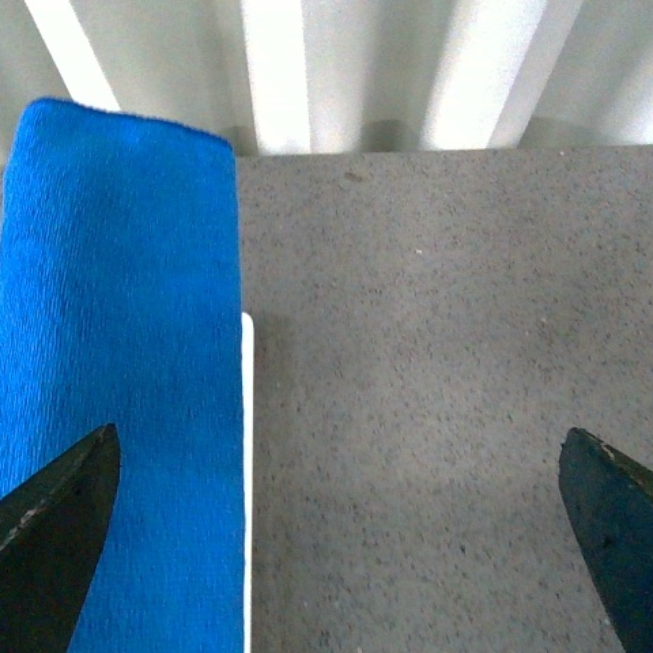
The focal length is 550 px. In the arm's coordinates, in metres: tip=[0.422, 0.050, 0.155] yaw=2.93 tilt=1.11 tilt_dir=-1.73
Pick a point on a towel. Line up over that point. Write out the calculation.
Towel: at (108, 313)
Spot straight below the gripper: (332, 609)
Gap right in the picture: about -0.090 m
Gap up in the picture: about 0.090 m
Picture right, in the arm's axes = (cos(yaw), sin(yaw)) = (cos(2.93), sin(2.93)) = (-0.978, 0.210)
Picture up, in the arm's axes = (-sin(yaw), cos(yaw)) = (-0.210, -0.978)
Move = gap right * picture right + gap up * picture up = -0.090 * (-0.978, 0.210) + 0.090 * (-0.210, -0.978) = (0.069, -0.107) m
Goal = tip + move = (0.422, 0.050) + (0.069, -0.107) = (0.491, -0.057) m
Length of the move = sqrt(0.069^2 + (-0.107)^2) = 0.127 m
Already lined up (within 0.02 m)? 0.127 >= 0.02, so no
